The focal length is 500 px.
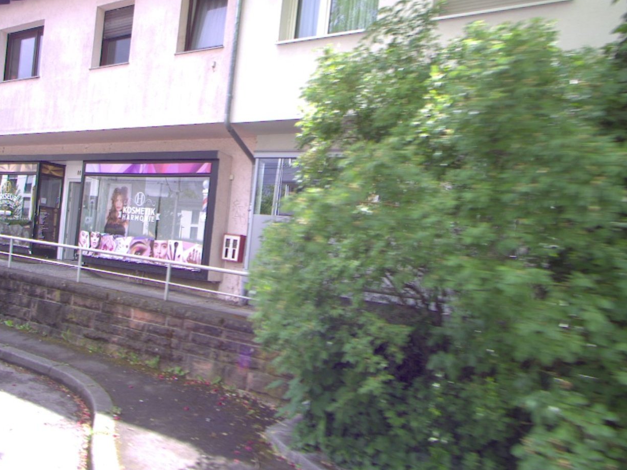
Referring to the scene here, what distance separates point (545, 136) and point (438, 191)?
475 mm

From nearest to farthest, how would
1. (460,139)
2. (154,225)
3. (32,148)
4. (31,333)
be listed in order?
(460,139), (31,333), (154,225), (32,148)

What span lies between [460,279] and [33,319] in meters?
5.91

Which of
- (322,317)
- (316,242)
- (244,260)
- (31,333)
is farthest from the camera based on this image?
(244,260)

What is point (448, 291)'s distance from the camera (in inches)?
84.9

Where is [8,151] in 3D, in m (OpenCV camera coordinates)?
(-8.27, -2.20, 12.96)

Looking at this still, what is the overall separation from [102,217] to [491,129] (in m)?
10.9

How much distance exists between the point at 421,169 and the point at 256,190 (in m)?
6.49

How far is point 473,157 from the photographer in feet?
7.83

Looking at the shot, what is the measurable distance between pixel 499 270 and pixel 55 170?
40.0 feet

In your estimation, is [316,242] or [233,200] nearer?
[316,242]

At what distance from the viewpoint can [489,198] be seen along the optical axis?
7.25ft

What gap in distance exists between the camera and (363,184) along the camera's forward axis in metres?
2.30

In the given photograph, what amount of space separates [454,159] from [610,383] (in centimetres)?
127

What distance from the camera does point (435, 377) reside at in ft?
14.2

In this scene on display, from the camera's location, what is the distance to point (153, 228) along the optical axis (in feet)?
35.8

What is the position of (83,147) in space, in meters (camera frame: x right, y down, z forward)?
(-5.56, -2.04, 11.71)

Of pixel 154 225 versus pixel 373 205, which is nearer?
pixel 373 205

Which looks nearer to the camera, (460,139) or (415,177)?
(415,177)

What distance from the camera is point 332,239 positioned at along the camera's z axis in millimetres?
2153

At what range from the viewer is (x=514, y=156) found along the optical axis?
2258 millimetres

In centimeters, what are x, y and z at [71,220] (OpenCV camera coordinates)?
(-621, -37, 1231)

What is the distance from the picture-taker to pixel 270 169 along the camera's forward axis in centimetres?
929
